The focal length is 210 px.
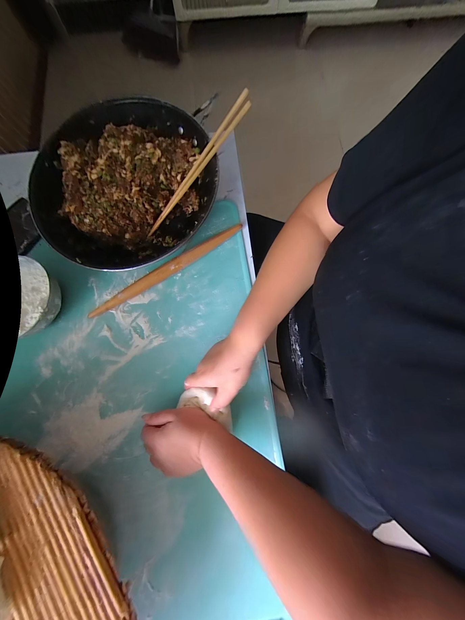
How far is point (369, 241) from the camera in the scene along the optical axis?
17.3 centimetres

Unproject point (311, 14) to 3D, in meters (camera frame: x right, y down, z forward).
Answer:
(0.455, -1.709, 1.198)

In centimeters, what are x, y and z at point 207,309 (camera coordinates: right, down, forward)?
(-4.6, -0.1, 38.7)

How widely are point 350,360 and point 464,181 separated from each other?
13.7 cm

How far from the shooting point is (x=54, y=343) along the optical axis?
37.6 cm

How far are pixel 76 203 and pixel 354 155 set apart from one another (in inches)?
16.81

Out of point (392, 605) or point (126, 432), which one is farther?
point (126, 432)

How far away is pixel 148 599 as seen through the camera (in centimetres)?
29.7

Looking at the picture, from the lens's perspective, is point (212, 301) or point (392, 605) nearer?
point (392, 605)

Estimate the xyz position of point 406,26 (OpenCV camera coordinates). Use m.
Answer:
(1.065, -1.734, 1.264)

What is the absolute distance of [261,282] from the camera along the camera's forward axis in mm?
289

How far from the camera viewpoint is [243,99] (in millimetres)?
303

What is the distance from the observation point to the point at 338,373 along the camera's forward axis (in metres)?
0.183

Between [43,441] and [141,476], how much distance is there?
169 millimetres

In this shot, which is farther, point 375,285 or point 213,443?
point 213,443

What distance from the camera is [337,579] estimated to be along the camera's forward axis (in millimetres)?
140

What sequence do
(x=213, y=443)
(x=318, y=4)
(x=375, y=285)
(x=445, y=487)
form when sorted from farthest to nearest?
(x=318, y=4)
(x=213, y=443)
(x=375, y=285)
(x=445, y=487)

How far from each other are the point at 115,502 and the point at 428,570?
37.9 centimetres

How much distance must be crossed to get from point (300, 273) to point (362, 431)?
189 millimetres

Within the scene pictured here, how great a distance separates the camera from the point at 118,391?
1.167 feet

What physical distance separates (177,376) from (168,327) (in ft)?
0.294

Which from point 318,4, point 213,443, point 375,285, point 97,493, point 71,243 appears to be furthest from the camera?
point 318,4

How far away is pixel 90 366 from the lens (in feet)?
1.196
